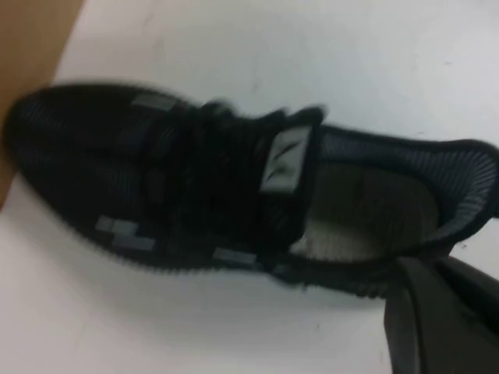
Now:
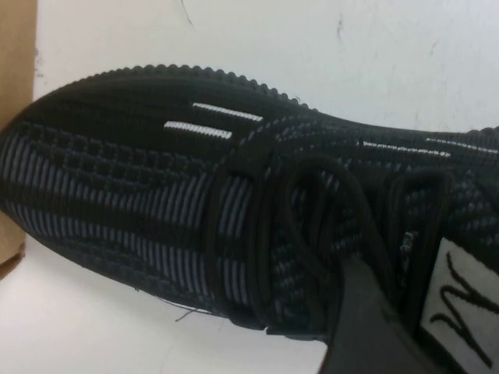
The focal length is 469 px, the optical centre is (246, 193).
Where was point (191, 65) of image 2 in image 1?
[153, 89]
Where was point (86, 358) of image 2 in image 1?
[20, 308]
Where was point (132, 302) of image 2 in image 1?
[71, 260]
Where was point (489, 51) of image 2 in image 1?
[344, 105]
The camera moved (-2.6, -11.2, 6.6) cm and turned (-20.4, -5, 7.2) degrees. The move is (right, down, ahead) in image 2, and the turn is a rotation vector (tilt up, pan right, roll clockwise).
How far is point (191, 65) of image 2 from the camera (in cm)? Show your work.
Same point in image 1: (153, 89)
Lens distortion: small
Corrected for the turn = (153, 89) rotated by (20.4, 5, -7.2) degrees = (159, -94)
Shift in y = -94 - 65 = -159 px
Pixels from centre = -94 - 193 = -287 px
Depth = (focal length · move down - pixels from centre · move ahead) / shift = (469 · (-11.2) - (-287) · 6.6) / (-159) = (-5252.8 - (-1894.2)) / (-159) = -3358.6 / (-159) = 21.1 cm
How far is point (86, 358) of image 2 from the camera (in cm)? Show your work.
Same point in image 1: (20, 308)
Lens distortion: small
Corrected for the turn = (20, 308) rotated by (20.4, 5, -7.2) degrees = (80, 161)
Shift in y = 161 - 358 = -197 px
Pixels from centre = 161 - 193 = -32 px
Depth = (focal length · move down - pixels from centre · move ahead) / shift = (469 · (-11.2) - (-32) · 6.6) / (-197) = (-5252.8 - (-211.2)) / (-197) = -5041.6 / (-197) = 25.6 cm
